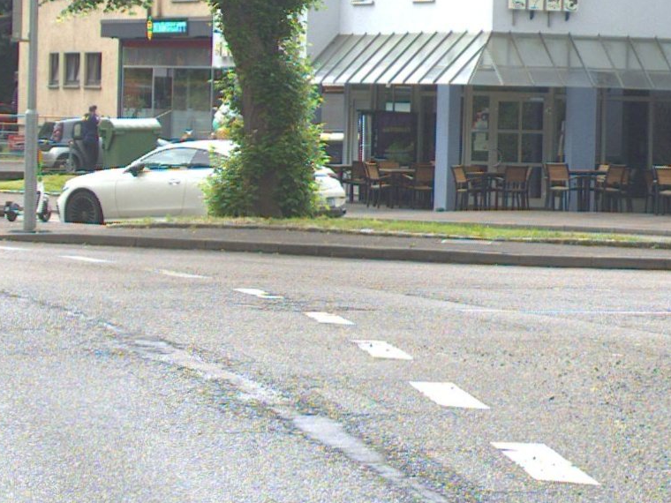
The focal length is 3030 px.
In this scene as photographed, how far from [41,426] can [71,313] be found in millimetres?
7640

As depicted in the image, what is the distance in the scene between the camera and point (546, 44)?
185 ft

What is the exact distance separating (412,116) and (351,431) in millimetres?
49214

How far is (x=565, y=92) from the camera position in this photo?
60905mm

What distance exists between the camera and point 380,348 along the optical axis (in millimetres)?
19262

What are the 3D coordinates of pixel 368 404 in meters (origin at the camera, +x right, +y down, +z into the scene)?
(0.17, 0.78, 15.54)

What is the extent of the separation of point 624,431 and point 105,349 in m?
4.87

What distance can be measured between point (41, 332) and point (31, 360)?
2280 millimetres

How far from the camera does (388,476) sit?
12529 mm

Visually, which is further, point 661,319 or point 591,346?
point 661,319

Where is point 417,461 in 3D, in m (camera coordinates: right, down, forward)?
(0.35, 0.90, 12.98)

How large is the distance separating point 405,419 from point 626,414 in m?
1.22

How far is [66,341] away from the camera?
19.3m

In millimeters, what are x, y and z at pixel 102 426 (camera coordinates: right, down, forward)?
(-1098, 822, 14372)

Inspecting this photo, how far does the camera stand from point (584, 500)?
11798 mm

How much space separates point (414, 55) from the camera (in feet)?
194

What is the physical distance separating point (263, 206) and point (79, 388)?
22.6 metres

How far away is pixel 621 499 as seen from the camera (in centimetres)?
1194

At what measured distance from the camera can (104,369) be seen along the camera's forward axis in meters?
17.5
